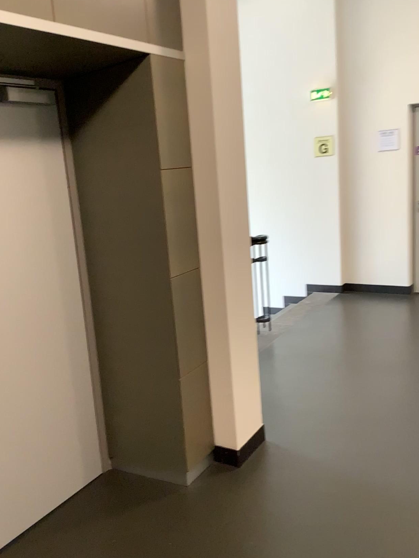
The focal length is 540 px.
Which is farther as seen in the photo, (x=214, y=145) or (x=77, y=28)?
(x=214, y=145)

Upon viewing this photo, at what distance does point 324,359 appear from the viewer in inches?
168

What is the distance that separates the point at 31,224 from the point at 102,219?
363 mm

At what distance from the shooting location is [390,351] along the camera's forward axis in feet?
14.1

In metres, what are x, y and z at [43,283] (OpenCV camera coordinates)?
(-0.77, 0.02, 2.50)

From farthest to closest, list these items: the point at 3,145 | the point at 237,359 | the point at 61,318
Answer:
the point at 237,359 > the point at 61,318 > the point at 3,145

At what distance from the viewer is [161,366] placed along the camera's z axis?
2685 mm

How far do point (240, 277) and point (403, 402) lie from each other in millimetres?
1473

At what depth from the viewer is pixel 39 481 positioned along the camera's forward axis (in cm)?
254

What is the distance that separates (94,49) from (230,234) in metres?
1.08

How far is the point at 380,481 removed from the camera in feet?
8.77

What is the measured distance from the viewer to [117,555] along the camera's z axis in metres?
2.29

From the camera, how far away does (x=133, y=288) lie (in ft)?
8.73

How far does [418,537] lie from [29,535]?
5.53 feet

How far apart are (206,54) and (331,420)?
2.20m

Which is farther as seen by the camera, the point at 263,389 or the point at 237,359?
the point at 263,389

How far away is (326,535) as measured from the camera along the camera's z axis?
7.63 feet

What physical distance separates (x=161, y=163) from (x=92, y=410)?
1.33m

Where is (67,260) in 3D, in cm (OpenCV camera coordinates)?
(-69, -9, 262)

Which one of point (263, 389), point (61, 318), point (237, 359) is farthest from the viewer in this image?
point (263, 389)

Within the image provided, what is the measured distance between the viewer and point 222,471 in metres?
2.85

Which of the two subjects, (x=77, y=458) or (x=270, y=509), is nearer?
(x=270, y=509)

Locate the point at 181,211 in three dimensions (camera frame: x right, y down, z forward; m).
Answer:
(-0.13, -0.32, 2.55)
